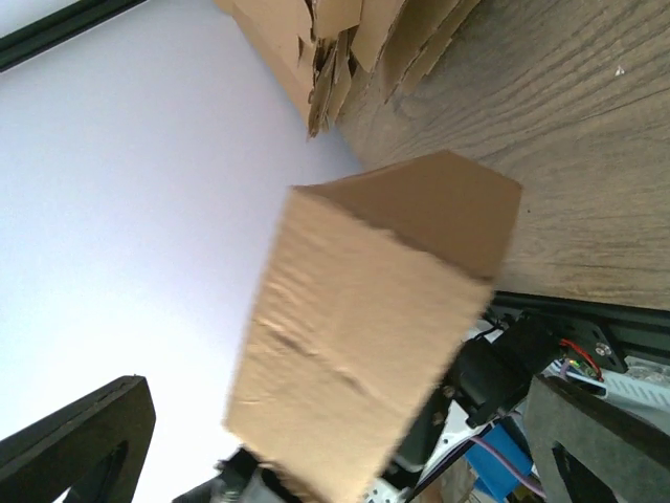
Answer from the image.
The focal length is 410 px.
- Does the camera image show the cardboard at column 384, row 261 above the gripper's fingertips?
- Yes.
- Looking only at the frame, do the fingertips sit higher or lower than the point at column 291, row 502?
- The fingertips are higher in the frame.
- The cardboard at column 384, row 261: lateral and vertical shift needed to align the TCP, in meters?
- Move 0.010 meters right and 0.030 meters up to align with the cardboard at column 384, row 261.
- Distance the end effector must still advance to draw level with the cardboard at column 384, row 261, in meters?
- About 0.013 meters along the axis.
